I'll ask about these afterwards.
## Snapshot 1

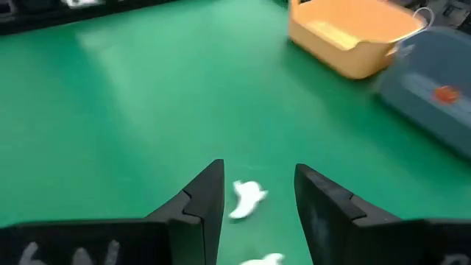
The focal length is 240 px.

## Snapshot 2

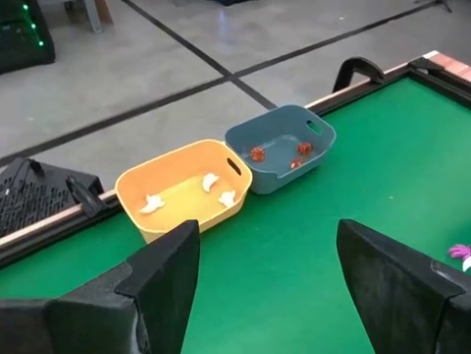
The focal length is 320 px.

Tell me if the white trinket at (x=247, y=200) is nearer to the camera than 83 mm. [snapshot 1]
no
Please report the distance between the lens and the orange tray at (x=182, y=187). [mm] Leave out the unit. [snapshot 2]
450
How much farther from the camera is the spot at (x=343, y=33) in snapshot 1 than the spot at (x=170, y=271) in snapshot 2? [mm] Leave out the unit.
291
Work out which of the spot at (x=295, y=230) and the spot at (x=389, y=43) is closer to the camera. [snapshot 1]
spot at (x=295, y=230)
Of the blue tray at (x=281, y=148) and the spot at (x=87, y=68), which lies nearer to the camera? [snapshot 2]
blue tray at (x=281, y=148)
